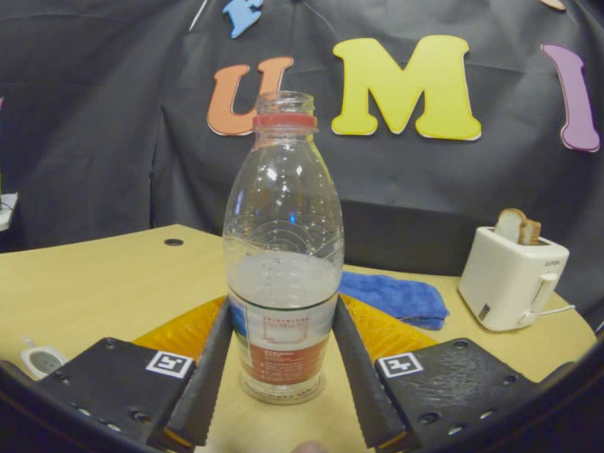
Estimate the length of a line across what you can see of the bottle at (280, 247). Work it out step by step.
Physical size ≈ 5.8 cm
Endpoints: (223, 250), (343, 245)
Size in pixels = √((343 - 223)² + (250 - 245)²) = 120 px
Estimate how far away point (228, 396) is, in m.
0.17
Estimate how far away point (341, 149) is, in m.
0.62
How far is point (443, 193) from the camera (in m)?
0.49
